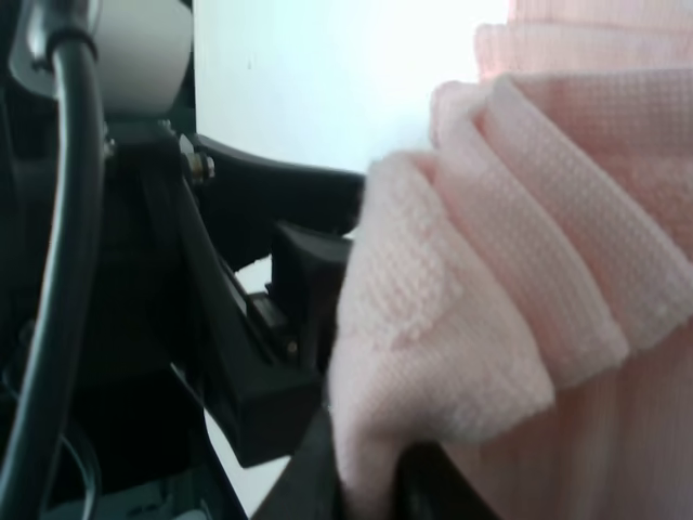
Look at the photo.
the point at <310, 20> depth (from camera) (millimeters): 282
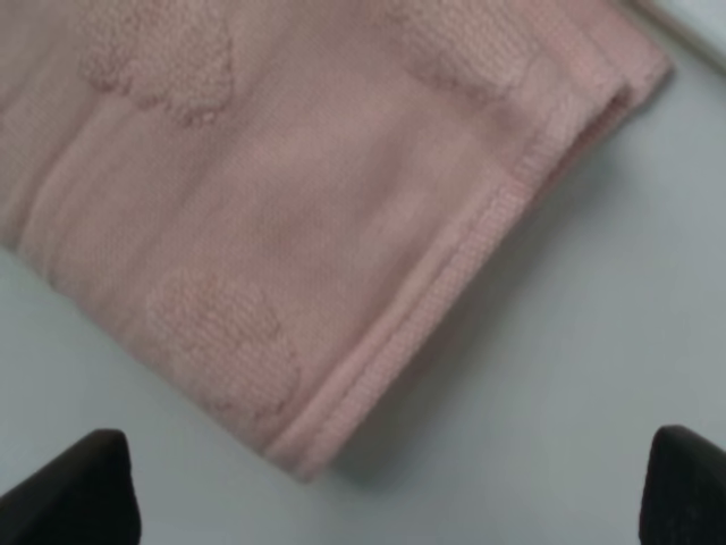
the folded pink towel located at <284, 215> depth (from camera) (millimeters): 150
